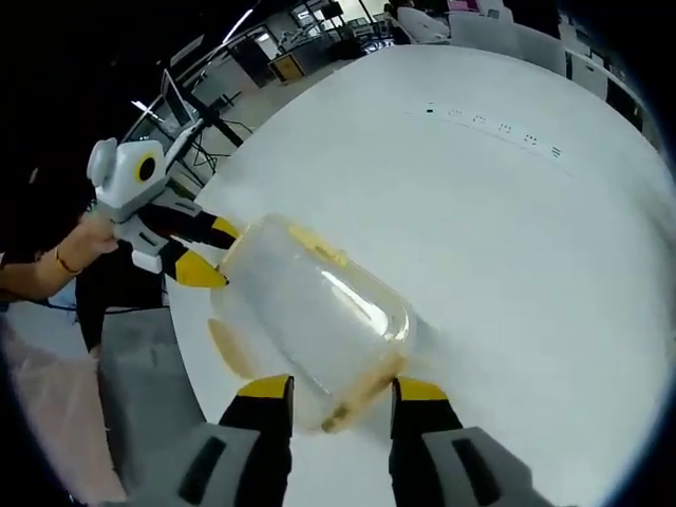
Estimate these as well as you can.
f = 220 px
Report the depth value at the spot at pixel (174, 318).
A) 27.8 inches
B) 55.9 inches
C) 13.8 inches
C)
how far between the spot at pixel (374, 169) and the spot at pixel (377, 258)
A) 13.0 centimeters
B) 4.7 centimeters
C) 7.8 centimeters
A)
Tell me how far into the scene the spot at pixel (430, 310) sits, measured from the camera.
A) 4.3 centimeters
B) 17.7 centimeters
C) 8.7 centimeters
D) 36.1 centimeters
B)
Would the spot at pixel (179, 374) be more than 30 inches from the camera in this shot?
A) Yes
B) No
B)
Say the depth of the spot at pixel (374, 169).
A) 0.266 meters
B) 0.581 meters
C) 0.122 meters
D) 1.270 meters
A)
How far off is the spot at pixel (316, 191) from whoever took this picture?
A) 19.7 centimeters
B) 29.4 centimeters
B)
